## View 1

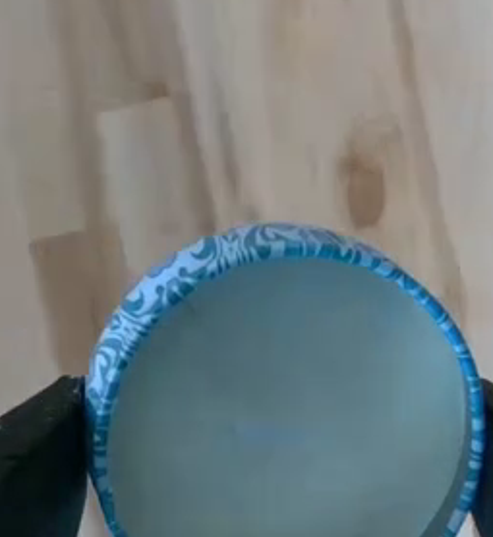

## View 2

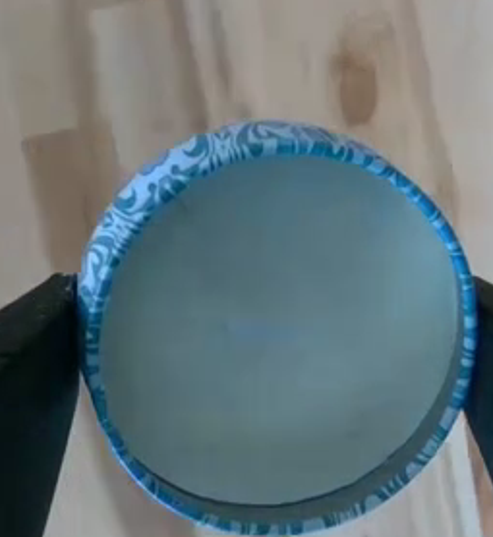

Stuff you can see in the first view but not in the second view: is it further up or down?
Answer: up
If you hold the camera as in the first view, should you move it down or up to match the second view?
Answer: down
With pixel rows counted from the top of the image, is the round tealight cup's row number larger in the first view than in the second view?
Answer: yes
